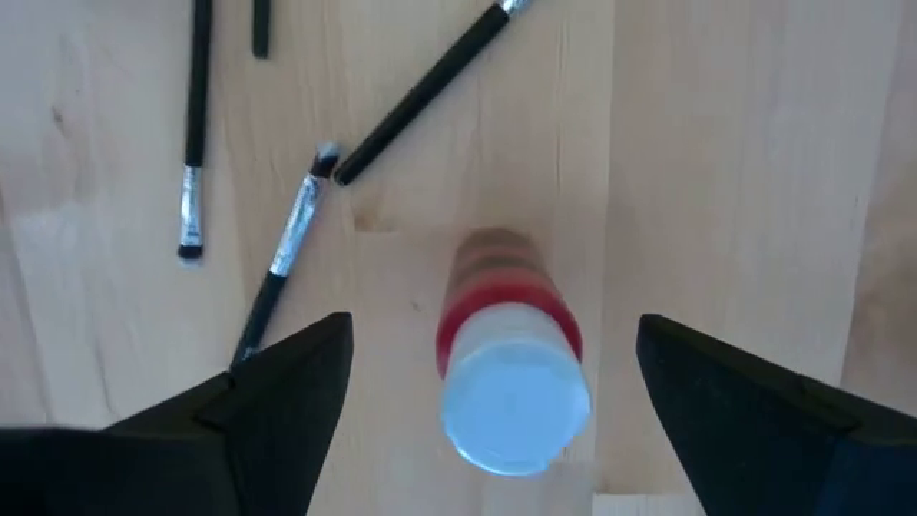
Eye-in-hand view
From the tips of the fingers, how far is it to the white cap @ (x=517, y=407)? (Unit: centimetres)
Approx. 2.9 cm.

